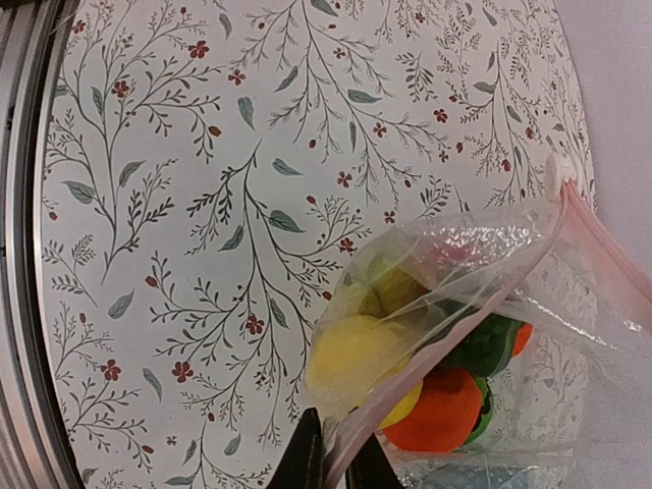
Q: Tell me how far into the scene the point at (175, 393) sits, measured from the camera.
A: The point at (175, 393) sits about 0.253 metres away.
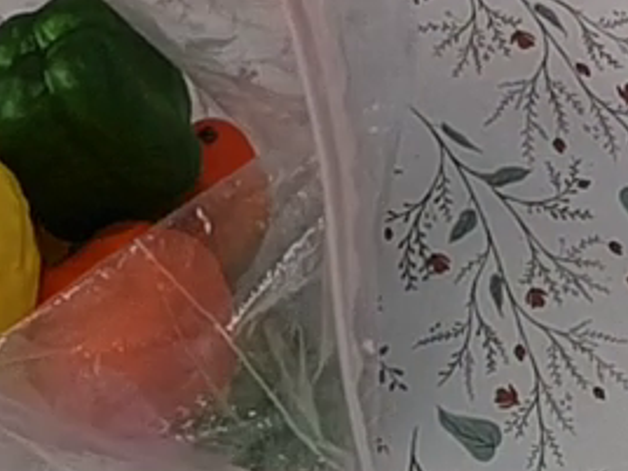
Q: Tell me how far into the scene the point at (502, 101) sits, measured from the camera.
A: The point at (502, 101) sits about 0.451 metres away.
